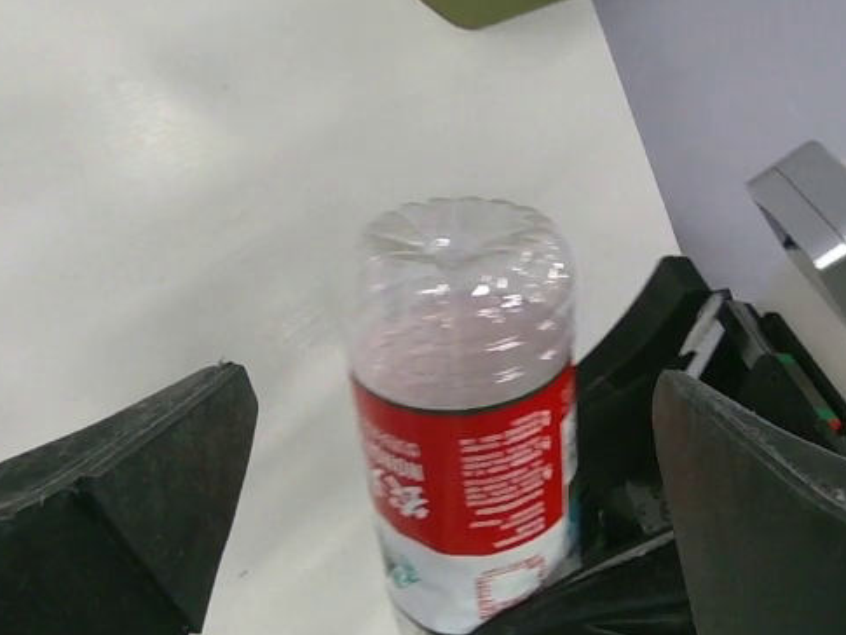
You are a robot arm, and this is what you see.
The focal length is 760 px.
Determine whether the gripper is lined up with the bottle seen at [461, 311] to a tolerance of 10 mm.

Nope

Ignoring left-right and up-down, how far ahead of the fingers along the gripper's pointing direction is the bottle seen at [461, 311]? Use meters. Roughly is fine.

Estimated 0.04 m.

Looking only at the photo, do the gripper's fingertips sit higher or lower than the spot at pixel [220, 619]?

In the photo, the gripper's fingertips appear higher than the spot at pixel [220, 619].

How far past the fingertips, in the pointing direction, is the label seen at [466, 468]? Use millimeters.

11 mm along the approach axis.

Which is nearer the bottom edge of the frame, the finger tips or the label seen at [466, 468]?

The label seen at [466, 468] is nearer the bottom of the frame than the finger tips.

